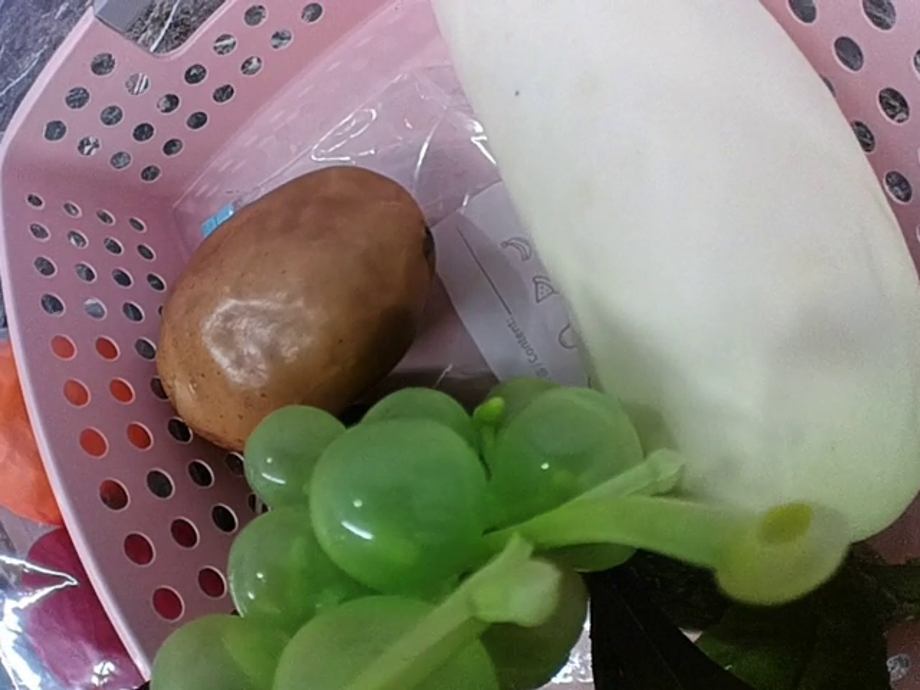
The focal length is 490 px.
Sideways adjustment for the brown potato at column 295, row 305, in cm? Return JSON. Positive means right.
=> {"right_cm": -3.3}
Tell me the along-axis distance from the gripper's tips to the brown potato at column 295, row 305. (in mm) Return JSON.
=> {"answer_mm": 32}
